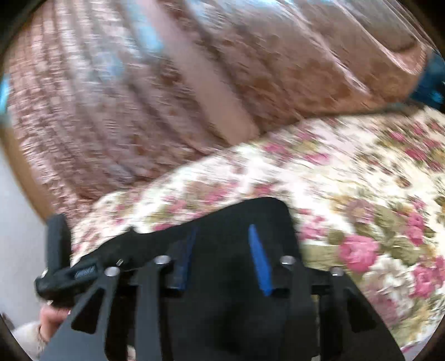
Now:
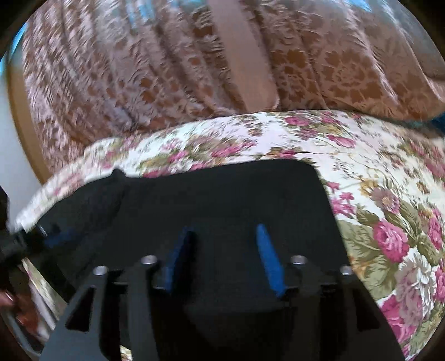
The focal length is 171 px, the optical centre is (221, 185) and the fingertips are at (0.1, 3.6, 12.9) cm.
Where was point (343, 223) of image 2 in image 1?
[309, 246]
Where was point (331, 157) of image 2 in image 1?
[305, 181]
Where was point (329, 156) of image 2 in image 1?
[303, 180]
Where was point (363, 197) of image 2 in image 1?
[334, 215]
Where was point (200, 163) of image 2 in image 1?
[196, 212]
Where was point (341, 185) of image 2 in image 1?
[312, 210]
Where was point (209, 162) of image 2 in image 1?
[203, 210]
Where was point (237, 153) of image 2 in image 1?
[225, 197]
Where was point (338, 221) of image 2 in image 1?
[304, 246]
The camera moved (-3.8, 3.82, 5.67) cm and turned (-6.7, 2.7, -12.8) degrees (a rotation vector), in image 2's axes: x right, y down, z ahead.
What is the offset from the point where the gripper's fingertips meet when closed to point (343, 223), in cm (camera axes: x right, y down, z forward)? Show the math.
Same point in image 1: (309, 246)
Lens distortion: too large to triangulate
Depth ~ 13.8 cm
Right of the camera ~ 12.4 cm
Down from the camera ~ 3.8 cm
Offset = (right, down, depth) - fingertips = (12.4, 3.8, 13.8) - (0.1, 3.6, 12.9) = (12.3, 0.2, 0.9) cm
Is that point where the fingertips would close? no
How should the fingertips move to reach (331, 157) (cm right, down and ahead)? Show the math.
Same point in image 1: (305, 181)
Lens distortion: too large to triangulate
Depth ~ 23.5 cm
Right of the camera ~ 17.9 cm
Down from the camera ~ -4.6 cm
Offset = (right, down, depth) - fingertips = (17.9, -4.6, 23.5) - (0.1, 3.6, 12.9) = (17.8, -8.2, 10.6) cm
Is that point where the fingertips would close? no
